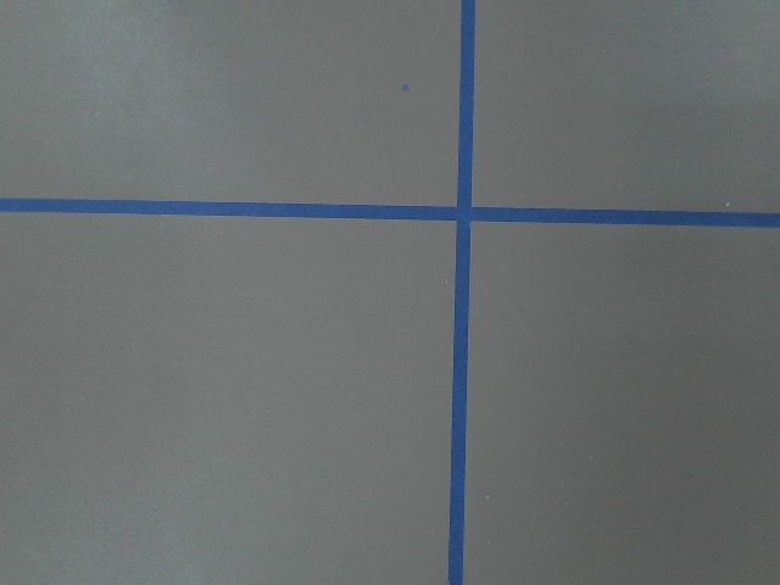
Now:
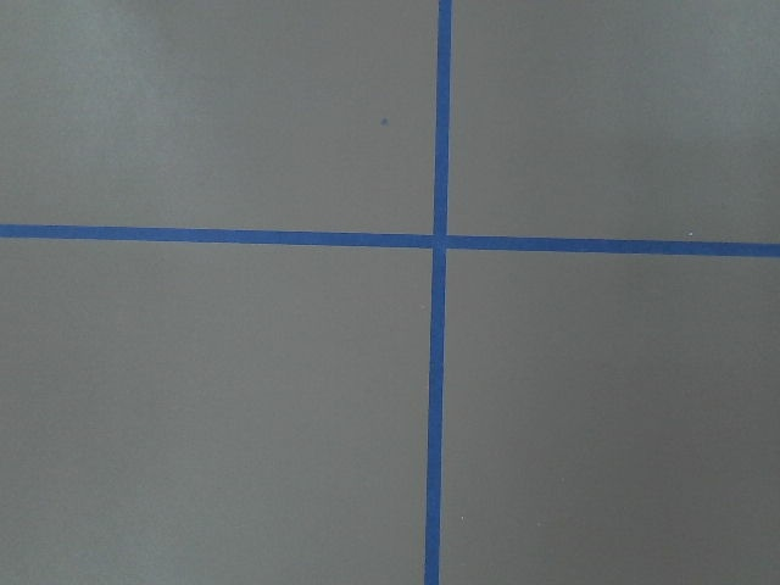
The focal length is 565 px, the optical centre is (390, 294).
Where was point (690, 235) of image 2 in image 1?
[727, 206]
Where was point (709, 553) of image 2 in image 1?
[741, 533]
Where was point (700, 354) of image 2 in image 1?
[735, 329]
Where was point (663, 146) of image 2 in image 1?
[700, 112]
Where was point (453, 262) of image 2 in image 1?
[479, 235]
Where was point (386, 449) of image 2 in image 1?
[409, 427]
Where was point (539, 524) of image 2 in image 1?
[566, 503]
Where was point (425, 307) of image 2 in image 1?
[449, 282]
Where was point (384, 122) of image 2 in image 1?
[405, 88]
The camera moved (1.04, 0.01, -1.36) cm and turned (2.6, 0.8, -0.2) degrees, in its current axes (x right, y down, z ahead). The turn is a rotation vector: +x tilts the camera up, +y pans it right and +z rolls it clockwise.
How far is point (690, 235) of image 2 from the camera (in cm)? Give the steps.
Match in image 1: (727, 206)
Lens distortion: small
Without the rotation = (727, 206) rotated by (-2.6, -0.8, 0.2) degrees = (715, 234)
Parallax in x = 715 - 690 = 25 px
Pixels from centre = 715 - 390 = 325 px
Depth = (focal length * move right - pixels from centre * move ahead) / parallax = (565 * 1.04 - 325 * (-1.36)) / 25 = (587.6 - (-442)) / 25 = 1029.6 / 25 = 41.2 cm
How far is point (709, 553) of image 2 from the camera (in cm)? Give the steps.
Match in image 1: (741, 533)
Lens distortion: small
Without the rotation = (741, 533) rotated by (-2.6, -0.8, 0.2) degrees = (736, 563)
Parallax in x = 736 - 709 = 27 px
Pixels from centre = 736 - 390 = 346 px
Depth = (focal length * move right - pixels from centre * move ahead) / parallax = (565 * 1.04 - 346 * (-1.36)) / 27 = (587.6 - (-470.56)) / 27 = 1058.16 / 27 = 39.2 cm
